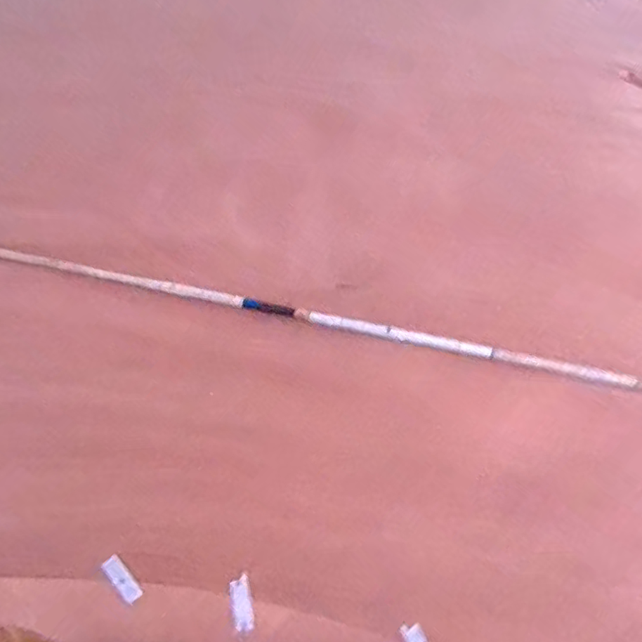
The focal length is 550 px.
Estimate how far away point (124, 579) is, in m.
0.46
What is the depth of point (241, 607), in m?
0.45
